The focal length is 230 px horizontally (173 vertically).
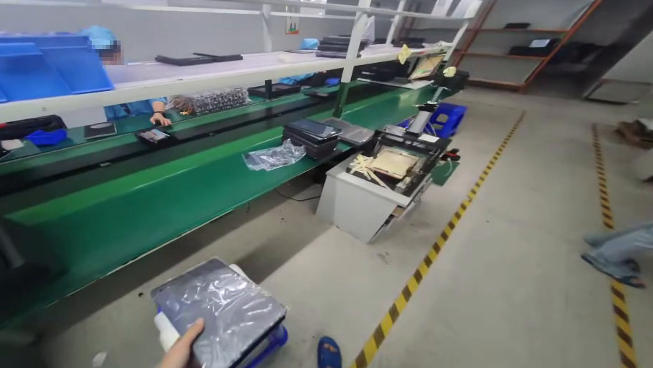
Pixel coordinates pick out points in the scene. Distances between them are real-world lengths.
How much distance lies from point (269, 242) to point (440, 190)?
1.650m

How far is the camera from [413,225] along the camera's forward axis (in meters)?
1.861

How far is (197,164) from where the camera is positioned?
893 mm

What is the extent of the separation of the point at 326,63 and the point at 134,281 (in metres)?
1.761

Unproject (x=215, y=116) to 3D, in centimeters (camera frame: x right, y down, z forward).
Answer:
(-76.3, -62.1, 140.7)

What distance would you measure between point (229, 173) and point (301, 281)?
2.883 ft

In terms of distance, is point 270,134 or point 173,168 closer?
point 173,168

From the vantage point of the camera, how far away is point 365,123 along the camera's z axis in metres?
1.859

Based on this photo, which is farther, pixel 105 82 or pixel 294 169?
pixel 294 169

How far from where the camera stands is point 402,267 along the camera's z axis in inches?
62.33

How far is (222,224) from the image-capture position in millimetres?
1254

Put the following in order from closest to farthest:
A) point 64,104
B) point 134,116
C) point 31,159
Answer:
point 64,104
point 31,159
point 134,116

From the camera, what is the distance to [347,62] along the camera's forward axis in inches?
49.54

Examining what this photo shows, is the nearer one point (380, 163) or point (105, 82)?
point (105, 82)

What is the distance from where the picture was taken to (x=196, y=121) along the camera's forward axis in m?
1.291

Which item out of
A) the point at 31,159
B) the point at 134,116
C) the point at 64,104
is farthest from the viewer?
the point at 134,116

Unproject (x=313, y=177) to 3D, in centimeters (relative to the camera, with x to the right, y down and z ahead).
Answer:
(-12.0, -7.5, 190.1)

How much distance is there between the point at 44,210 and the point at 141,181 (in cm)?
30.1

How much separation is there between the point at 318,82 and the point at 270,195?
5.675 feet

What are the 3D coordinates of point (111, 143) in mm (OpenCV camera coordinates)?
(-1164, -285, 995)

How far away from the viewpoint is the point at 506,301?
156.4cm

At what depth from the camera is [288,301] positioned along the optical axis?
3.914 ft

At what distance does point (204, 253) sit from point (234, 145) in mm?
802
